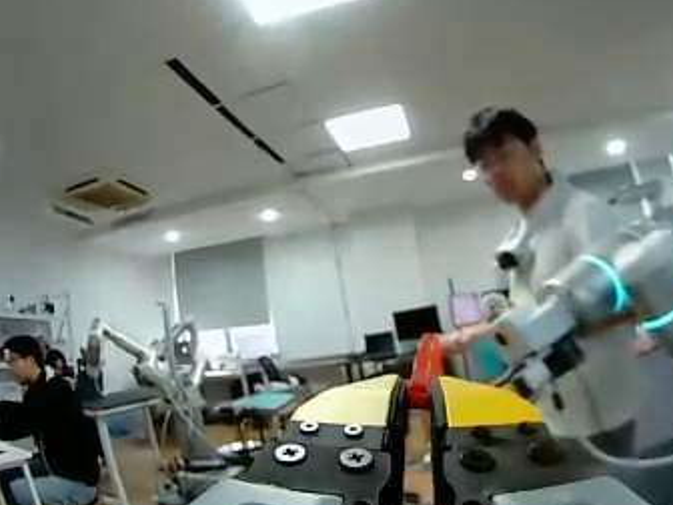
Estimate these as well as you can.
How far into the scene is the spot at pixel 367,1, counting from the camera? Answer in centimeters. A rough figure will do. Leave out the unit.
185
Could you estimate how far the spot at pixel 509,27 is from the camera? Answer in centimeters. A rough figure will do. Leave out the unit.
209
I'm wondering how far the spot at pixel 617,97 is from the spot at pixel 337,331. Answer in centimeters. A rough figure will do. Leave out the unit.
412
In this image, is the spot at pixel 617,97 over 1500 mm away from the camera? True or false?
true
